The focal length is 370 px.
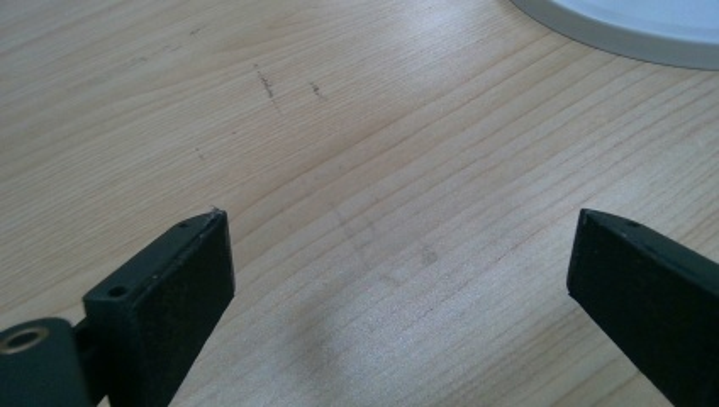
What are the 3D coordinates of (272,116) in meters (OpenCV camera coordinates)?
(-0.041, -0.041, 0.175)

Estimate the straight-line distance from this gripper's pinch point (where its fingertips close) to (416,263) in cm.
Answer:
2.6

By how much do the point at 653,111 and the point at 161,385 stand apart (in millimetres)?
189

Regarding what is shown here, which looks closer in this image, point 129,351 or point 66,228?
point 129,351

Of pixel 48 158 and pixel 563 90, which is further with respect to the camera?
pixel 48 158

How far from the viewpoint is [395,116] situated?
0.165 meters

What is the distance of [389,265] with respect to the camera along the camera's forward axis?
132 mm

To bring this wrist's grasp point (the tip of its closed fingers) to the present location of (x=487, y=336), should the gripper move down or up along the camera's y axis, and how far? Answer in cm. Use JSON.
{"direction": "down", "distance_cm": 3.6}

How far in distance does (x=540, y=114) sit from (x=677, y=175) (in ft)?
0.173

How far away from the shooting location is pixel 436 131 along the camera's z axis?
15.8cm

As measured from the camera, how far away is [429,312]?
4.81 inches

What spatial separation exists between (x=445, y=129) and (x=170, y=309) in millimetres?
126

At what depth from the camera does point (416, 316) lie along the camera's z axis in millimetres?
122

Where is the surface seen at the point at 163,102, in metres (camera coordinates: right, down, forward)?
(-0.102, -0.053, 0.191)

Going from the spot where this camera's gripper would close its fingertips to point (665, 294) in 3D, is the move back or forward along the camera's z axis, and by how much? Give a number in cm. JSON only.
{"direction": "back", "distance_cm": 4.7}

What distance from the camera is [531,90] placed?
16.1cm

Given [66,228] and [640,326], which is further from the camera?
[66,228]

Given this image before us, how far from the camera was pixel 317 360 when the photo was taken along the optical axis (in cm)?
12.0

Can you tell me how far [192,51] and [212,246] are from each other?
170 millimetres

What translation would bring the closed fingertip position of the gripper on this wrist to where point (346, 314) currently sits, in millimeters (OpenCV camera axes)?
(-14, 32, 13)

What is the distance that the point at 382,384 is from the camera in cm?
11.4

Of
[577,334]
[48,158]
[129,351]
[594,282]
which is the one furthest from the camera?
[48,158]

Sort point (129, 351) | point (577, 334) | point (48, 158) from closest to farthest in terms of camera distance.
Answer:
point (129, 351) < point (577, 334) < point (48, 158)

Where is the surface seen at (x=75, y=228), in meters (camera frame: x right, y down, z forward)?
(-0.124, 0.011, 0.160)

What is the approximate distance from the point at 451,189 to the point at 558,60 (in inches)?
3.34

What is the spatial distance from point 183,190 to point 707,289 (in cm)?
16.9

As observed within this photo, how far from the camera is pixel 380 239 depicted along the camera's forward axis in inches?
5.41
